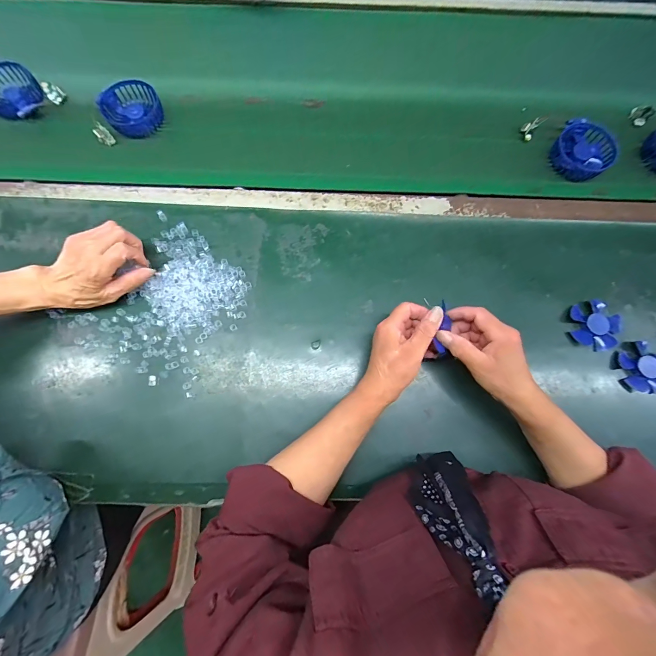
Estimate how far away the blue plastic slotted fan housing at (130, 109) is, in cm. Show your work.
Endpoints: (98, 109), (163, 109)
Real size ≈ 10.7 cm
Apparent size = 163 - 98 = 65 px
Focal length ≈ 310 px
Depth = focal length × real size / apparent size = 310 × 10.7 / 65 = 51.0 cm
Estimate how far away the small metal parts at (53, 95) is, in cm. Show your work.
Endpoints: (41, 82), (64, 103)
Real size ≈ 5.3 cm
Apparent size = √((64 - 41)² + (103 - 82)²) = 31 px
Depth = focal length × real size / apparent size = 310 × 5.3 / 31 = 53.0 cm
